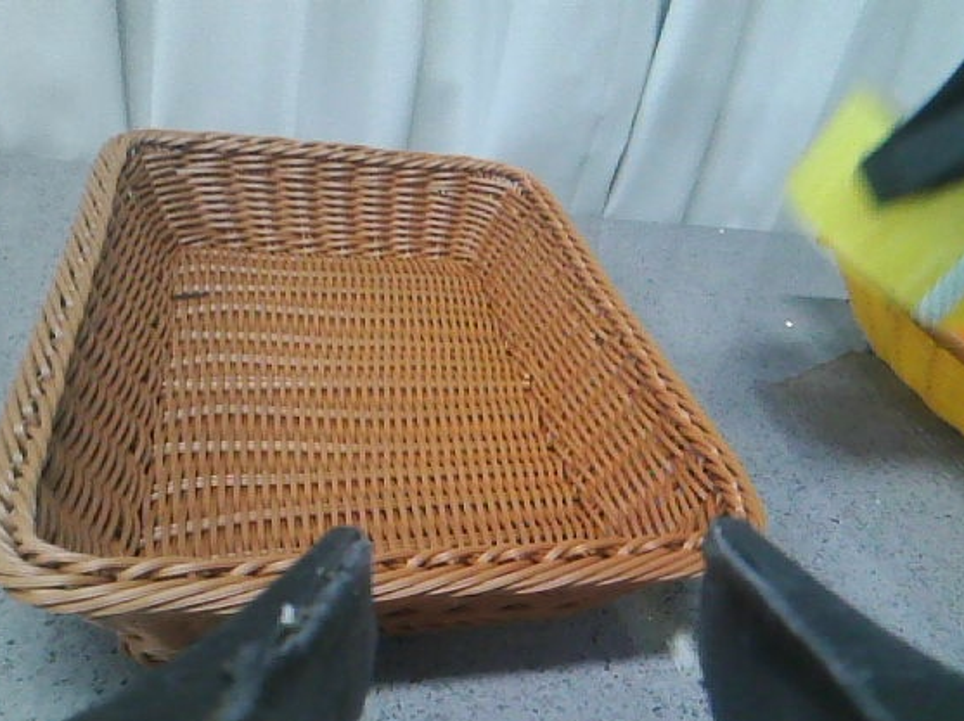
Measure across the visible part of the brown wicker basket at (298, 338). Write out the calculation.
Physical size ~ 23.9 cm
Opposite edges: (11, 395), (689, 395)
Size in the image = 689 - 11 = 678 px
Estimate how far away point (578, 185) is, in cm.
66.5
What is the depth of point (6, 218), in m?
0.48
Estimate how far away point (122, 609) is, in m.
0.21
